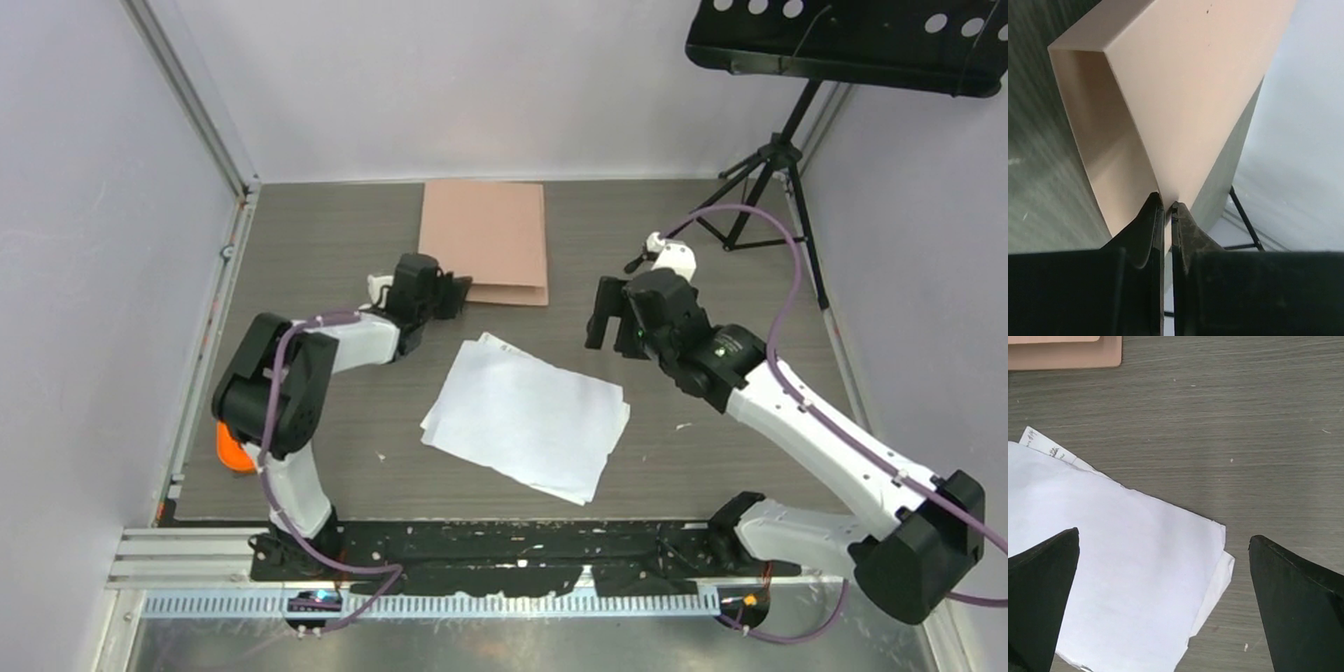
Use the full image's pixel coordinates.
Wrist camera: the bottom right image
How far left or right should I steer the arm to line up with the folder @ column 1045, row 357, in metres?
left: 0.142 m

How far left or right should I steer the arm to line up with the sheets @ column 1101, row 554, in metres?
left: 0.074 m

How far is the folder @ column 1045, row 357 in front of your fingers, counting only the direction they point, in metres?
about 0.273 m

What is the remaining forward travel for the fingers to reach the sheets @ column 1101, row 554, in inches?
about 3.7 in

